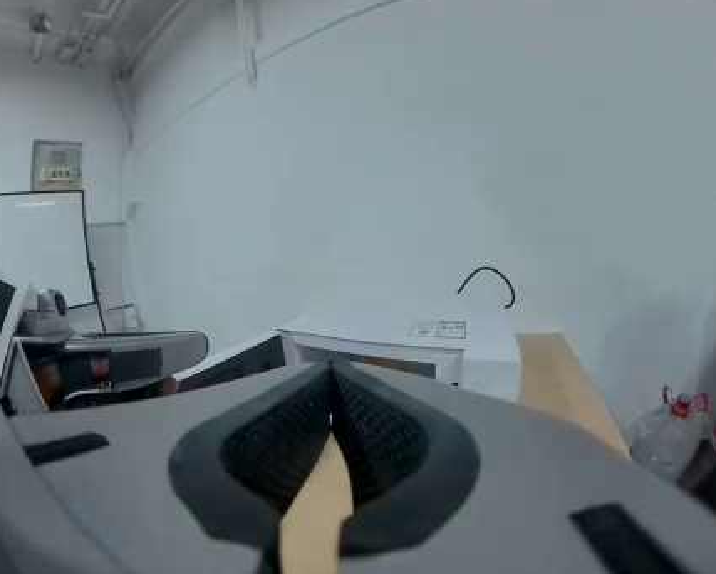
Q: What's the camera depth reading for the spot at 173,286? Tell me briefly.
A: Roughly 1552 millimetres from the viewpoint.
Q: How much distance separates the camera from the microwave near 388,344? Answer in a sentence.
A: It's roughly 416 millimetres from the lens.
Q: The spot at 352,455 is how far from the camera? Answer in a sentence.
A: The spot at 352,455 sits about 104 millimetres away.
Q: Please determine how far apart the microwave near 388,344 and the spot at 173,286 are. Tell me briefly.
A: Around 1762 millimetres.
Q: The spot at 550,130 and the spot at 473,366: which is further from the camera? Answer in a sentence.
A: That would be the spot at 550,130.
